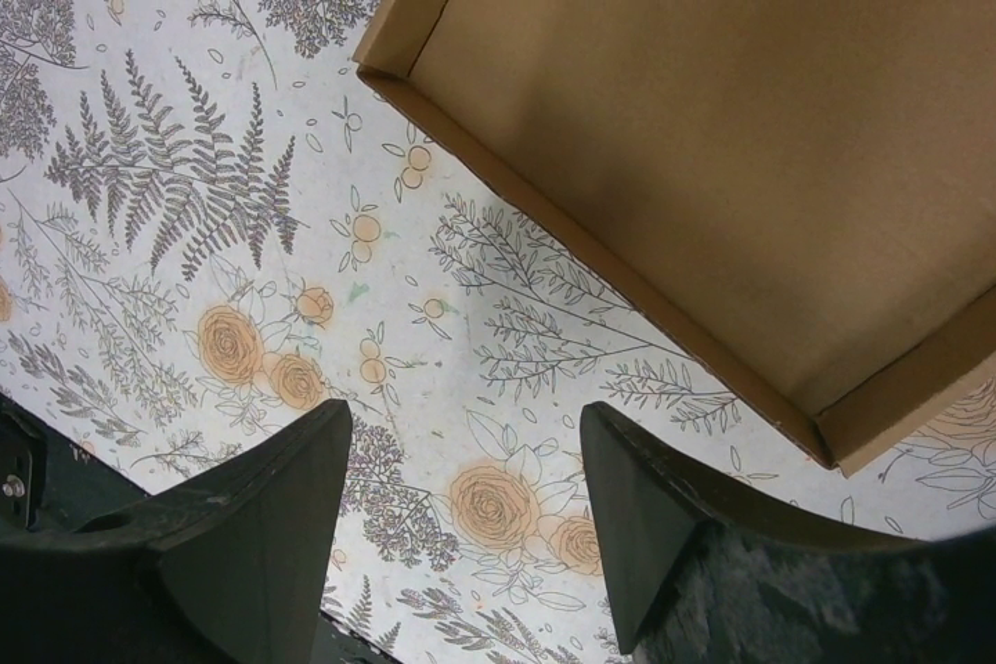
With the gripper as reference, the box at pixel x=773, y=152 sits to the right.
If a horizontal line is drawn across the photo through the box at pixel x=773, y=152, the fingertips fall below it.
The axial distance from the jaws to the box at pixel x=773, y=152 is 8.1 centimetres.
